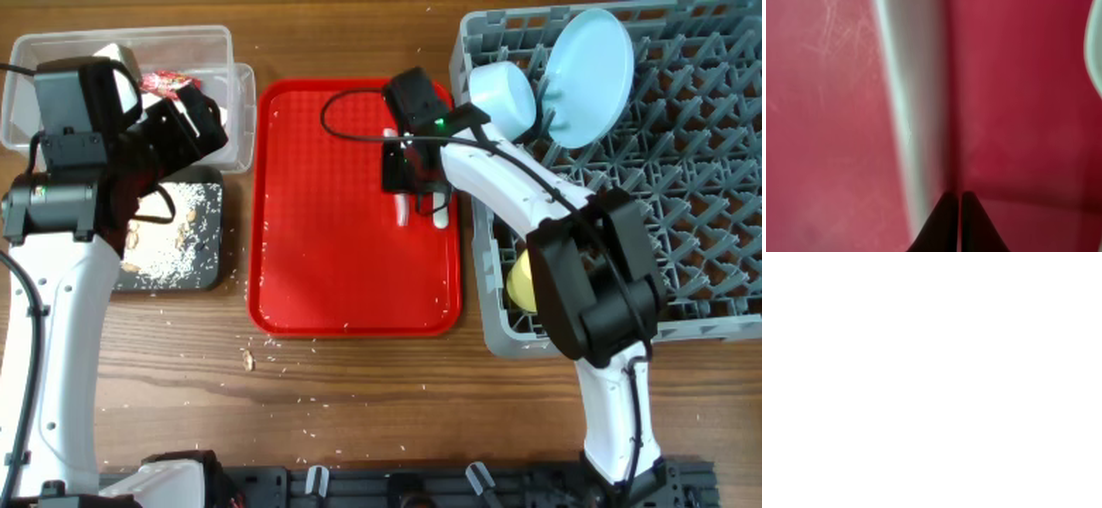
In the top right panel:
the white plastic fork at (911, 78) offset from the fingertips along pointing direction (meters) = 0.015
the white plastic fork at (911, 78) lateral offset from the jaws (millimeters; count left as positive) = 16
